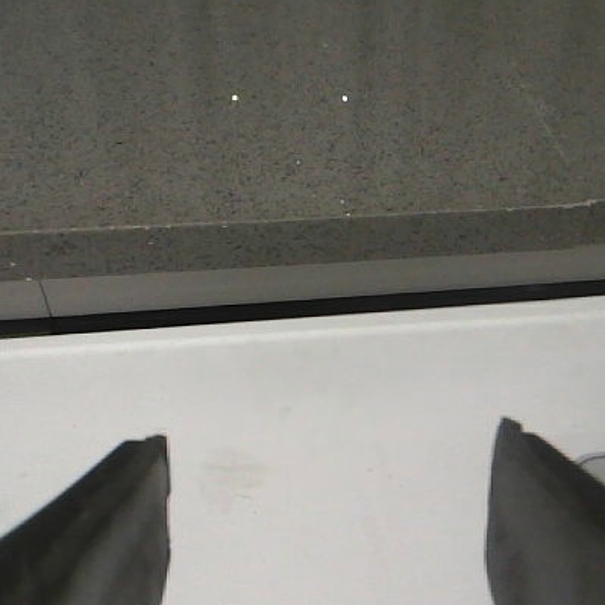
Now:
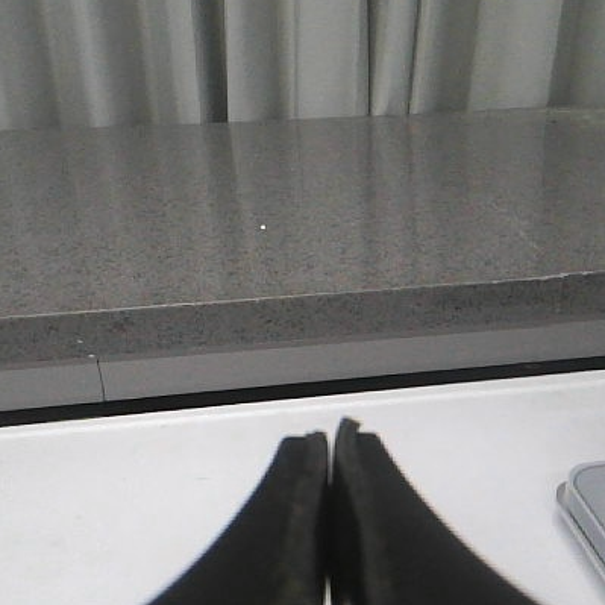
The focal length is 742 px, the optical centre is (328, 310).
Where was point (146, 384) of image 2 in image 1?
[96, 305]
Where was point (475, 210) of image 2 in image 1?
[493, 83]
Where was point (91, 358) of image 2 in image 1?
[29, 280]
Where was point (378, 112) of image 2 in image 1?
out of view
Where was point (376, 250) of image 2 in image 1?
[372, 148]
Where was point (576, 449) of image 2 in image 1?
[576, 408]
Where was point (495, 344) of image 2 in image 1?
[499, 269]
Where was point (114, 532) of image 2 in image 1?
hidden
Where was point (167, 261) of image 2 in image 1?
[117, 151]
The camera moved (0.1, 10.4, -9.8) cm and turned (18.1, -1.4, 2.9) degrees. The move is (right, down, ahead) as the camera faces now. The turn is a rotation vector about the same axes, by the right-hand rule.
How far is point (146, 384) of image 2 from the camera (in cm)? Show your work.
Match in image 1: (96, 305)
Lens distortion: small
Corrected for the turn = (96, 305) rotated by (-18.1, 1.4, -2.9) degrees = (111, 558)
Shift in y = 558 - 384 = 174 px
Pixels from centre = 558 - 310 = 248 px
Depth = (focal length × move down - pixels from centre × move ahead) / shift = (742 × 10.4 - 248 × (-9.8)) / 174 = (7716.8 - (-2430.4)) / 174 = 10147.2 / 174 = 58.3 cm
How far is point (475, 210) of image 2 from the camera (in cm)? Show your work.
Match in image 1: (493, 83)
Lens distortion: small
Corrected for the turn = (493, 83) rotated by (-18.1, 1.4, -2.9) degrees = (499, 315)
Shift in y = 315 - 210 = 105 px
Pixels from centre = 315 - 310 = 5 px
Depth = (focal length × move down - pixels from centre × move ahead) / shift = (742 × 10.4 - 5 × (-9.8)) / 105 = (7716.8 - (-49)) / 105 = 7765.8 / 105 = 74.0 cm
